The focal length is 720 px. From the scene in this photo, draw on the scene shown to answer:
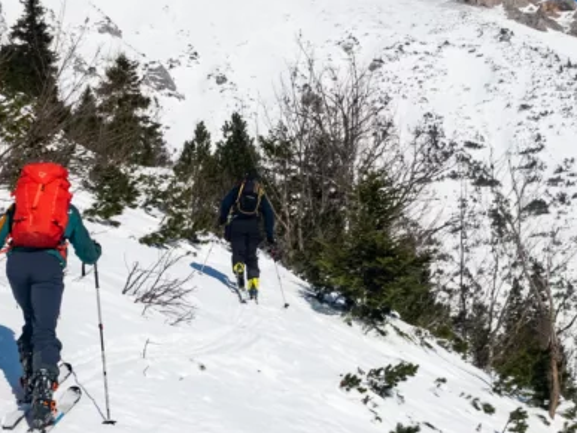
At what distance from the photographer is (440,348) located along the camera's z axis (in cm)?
1574

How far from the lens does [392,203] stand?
14.9m

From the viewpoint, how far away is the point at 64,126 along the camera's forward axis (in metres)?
13.7

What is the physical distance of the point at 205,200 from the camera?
805 inches

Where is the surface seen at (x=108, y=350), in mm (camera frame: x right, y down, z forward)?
(-1958, 1449, 7799)

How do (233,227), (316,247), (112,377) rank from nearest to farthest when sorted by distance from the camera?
(112,377)
(233,227)
(316,247)

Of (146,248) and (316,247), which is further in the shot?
(316,247)

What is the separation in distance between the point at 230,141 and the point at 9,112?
63.8 feet

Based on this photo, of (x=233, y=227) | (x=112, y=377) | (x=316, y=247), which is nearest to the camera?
(x=112, y=377)

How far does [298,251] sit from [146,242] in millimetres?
5584

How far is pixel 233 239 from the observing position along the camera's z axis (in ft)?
40.5

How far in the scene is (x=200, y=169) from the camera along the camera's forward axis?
22.2m

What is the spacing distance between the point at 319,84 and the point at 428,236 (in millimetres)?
5224

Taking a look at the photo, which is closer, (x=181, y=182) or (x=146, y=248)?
(x=146, y=248)

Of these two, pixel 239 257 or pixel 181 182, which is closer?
pixel 239 257

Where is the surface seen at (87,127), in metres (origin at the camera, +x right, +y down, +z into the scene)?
(-4.21, -1.84, 15.13)

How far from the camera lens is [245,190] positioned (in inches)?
481

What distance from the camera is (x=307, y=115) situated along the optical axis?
814 inches

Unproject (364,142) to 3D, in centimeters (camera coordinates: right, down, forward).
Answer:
(219, -213, 2107)

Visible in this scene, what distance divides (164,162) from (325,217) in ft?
37.9

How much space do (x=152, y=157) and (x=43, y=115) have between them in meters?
9.21

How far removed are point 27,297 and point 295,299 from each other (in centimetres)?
852

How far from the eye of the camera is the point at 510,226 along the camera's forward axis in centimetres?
1703
